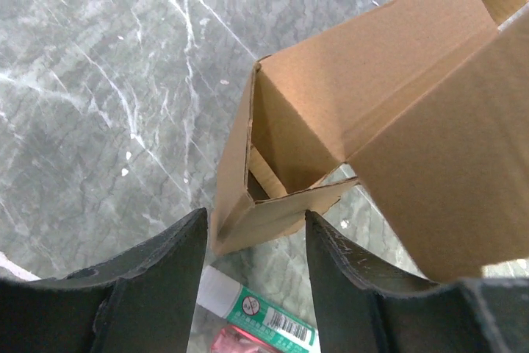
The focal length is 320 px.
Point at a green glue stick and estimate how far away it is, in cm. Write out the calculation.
Pixel: (225, 297)
Edge pixels: (249, 332), (267, 301)
Size in the image = √((267 - 249)² + (332 - 301)²) = 36 px
Real size ≈ 1.8 cm
Distance from the camera = focal length · real size / size in the image = 320 · 1.8 / 36 = 16.0 cm
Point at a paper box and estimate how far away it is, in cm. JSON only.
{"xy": [476, 134], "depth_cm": 6.7}
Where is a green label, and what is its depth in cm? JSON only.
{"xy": [259, 318], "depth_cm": 16.3}
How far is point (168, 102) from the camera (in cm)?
21.0
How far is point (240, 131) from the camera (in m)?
0.129
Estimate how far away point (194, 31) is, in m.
0.234
